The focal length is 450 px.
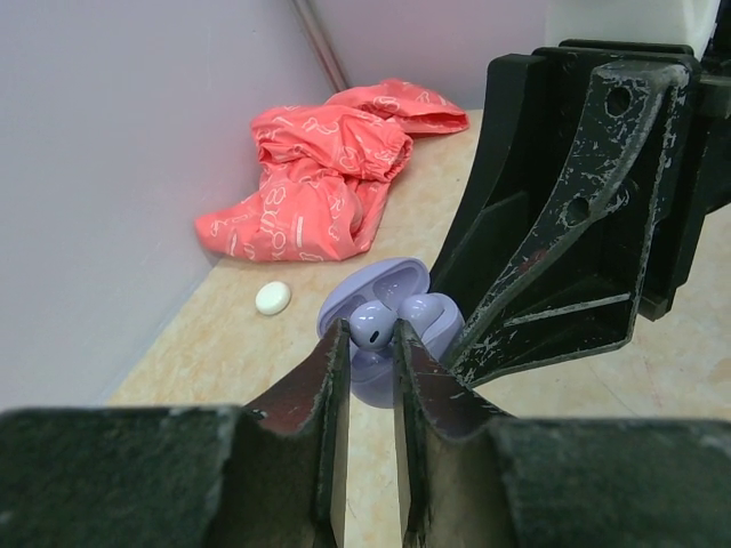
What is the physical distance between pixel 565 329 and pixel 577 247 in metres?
0.035

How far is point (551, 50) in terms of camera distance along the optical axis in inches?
6.03

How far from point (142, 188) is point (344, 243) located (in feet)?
0.996

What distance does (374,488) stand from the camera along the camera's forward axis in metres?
0.391

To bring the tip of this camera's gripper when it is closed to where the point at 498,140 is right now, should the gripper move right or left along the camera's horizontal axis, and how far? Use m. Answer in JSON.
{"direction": "right", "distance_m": 0.047}

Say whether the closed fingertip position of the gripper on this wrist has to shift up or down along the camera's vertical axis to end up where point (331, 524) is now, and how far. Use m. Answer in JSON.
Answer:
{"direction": "down", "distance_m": 0.025}

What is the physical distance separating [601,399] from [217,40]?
705 millimetres

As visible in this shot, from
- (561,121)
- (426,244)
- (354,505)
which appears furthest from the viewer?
(426,244)

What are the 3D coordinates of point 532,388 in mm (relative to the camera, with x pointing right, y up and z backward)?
(143, -101, -393)

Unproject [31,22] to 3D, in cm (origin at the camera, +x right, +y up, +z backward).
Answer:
(-38.4, 28.5, -50.0)

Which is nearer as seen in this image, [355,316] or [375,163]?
[355,316]

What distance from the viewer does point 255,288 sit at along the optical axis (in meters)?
0.642

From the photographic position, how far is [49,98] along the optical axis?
524 millimetres

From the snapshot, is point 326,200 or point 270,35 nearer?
point 326,200

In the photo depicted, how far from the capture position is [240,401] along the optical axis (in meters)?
0.516

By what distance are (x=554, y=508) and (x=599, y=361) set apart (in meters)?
0.404

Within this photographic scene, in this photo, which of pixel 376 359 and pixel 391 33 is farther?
pixel 391 33

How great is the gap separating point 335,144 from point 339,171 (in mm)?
40

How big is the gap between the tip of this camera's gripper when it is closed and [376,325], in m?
0.011

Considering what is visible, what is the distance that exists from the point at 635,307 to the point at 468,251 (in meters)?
0.063

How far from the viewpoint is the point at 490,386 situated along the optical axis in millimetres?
409

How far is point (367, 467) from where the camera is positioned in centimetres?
40.6

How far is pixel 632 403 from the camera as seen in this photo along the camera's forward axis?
35.3 cm

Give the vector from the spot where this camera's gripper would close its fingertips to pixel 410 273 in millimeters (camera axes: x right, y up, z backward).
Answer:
(14, 20, -18)

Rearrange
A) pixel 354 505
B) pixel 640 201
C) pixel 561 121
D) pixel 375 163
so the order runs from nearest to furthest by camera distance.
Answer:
pixel 640 201 < pixel 561 121 < pixel 354 505 < pixel 375 163

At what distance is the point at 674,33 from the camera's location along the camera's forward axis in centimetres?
13.0

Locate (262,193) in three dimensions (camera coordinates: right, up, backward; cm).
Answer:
(-16.3, 12.2, -66.8)
